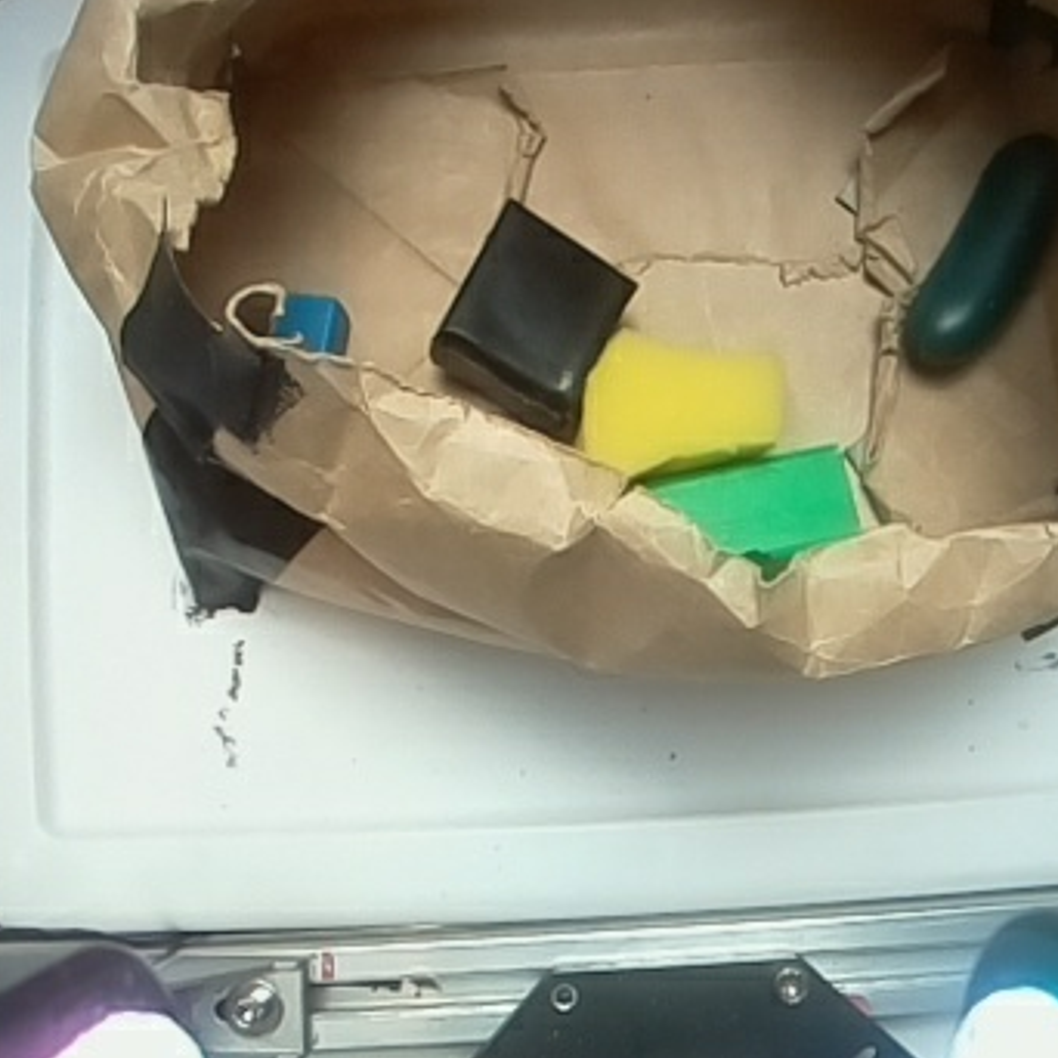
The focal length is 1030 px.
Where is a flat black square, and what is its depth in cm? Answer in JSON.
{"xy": [530, 313], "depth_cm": 26.5}
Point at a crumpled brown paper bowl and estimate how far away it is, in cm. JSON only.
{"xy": [539, 527], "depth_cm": 17.6}
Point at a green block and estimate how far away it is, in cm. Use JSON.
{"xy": [781, 499], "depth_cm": 27.1}
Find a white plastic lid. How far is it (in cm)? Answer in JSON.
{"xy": [629, 762], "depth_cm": 27.8}
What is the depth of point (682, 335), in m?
0.290
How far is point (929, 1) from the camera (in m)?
0.290
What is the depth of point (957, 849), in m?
0.274
